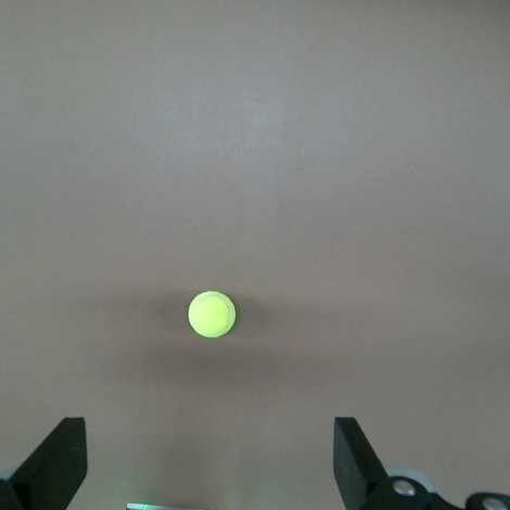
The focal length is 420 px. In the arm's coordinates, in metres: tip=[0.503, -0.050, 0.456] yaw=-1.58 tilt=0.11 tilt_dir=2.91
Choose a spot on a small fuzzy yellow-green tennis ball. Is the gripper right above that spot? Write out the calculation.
Small fuzzy yellow-green tennis ball: at (211, 309)
Spot straight below the gripper: (237, 248)
Gap right in the image ≈ -0.037 m
Gap up in the image ≈ -0.075 m
Image right, in the arm's axes = (cos(yaw), sin(yaw)) = (cos(-1.58), sin(-1.58)) = (-0.009, -1.000)
Image up, in the arm's axes = (-sin(yaw), cos(yaw)) = (1.000, -0.009)
Move = gap right × image right + gap up × image up = -0.037 × (-0.009, -1.000) + (-0.075) × (1.000, -0.009) = (-0.075, 0.038) m
New position = tip + move = (0.503, -0.050) + (-0.075, 0.038) = (0.428, -0.012) m
Distance to move = √((-0.075)² + 0.038²) = 0.084 m
Lined up (within 0.02 m)? 0.084 ≥ 0.02, so no
